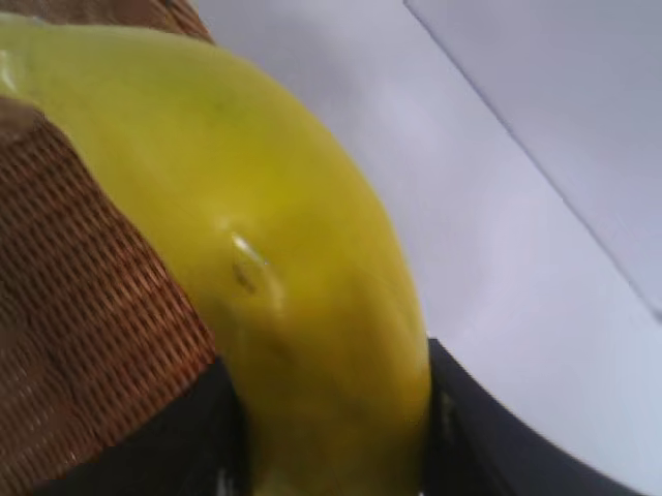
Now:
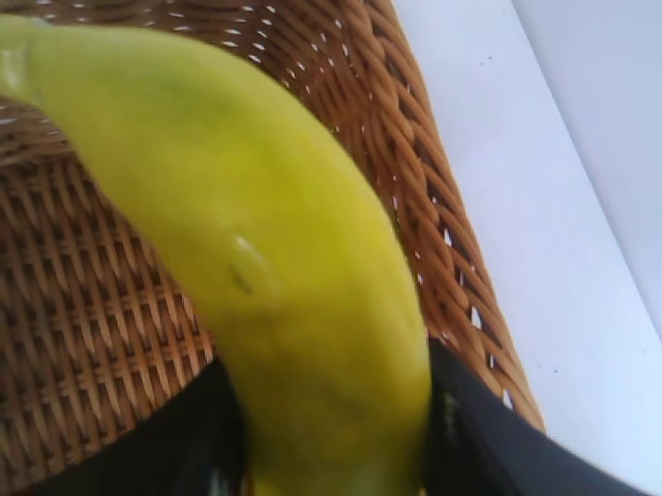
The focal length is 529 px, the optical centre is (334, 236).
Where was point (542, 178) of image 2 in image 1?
[389, 52]
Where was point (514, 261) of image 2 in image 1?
[378, 118]
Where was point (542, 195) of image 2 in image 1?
[392, 64]
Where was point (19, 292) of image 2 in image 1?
[49, 211]
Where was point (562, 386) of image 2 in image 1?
[431, 194]
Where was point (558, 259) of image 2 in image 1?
[414, 107]
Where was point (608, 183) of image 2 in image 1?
[446, 39]
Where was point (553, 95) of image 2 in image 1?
out of view
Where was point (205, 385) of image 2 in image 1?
on the gripper
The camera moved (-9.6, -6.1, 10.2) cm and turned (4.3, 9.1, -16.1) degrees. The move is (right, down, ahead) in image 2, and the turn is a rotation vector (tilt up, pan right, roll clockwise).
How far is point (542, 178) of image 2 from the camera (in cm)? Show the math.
Same point in image 1: (389, 52)
Lens distortion: small
Without the rotation = (389, 52) rotated by (-4.3, -9.1, 16.1) degrees = (347, 107)
Parallax in x = 347 - 542 = -195 px
Pixels from centre = 347 - 334 = 13 px
Depth = (focal length × move right - pixels from centre × move ahead) / parallax = (529 × (-9.6) - 13 × 10.2) / (-195) = (-5078.4 - 132.6) / (-195) = -5211 / (-195) = 26.7 cm
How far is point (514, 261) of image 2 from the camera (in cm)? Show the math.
Same point in image 1: (378, 118)
Lens distortion: small
Without the rotation = (378, 118) rotated by (-4.3, -9.1, 16.1) degrees = (320, 164)
Parallax in x = 320 - 514 = -194 px
Pixels from centre = 320 - 334 = -14 px
Depth = (focal length × move right - pixels from centre × move ahead) / parallax = (529 × (-9.6) - (-14) × 10.2) / (-194) = (-5078.4 - (-142.8)) / (-194) = -4935.6 / (-194) = 25.4 cm
